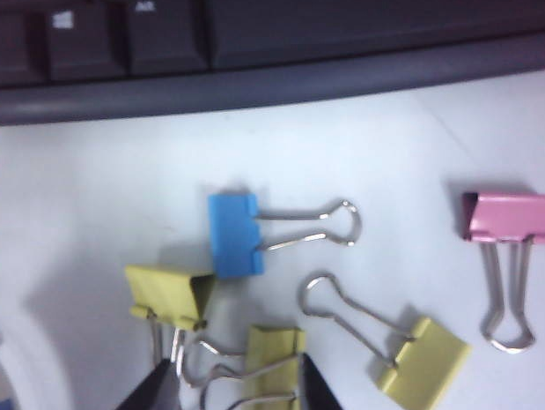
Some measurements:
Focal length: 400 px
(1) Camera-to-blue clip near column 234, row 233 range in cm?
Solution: approximately 12.1cm
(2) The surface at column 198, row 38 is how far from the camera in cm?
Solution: approximately 11.7cm
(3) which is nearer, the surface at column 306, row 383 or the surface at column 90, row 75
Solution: the surface at column 306, row 383
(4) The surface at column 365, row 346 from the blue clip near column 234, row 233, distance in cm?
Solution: approximately 5.3cm
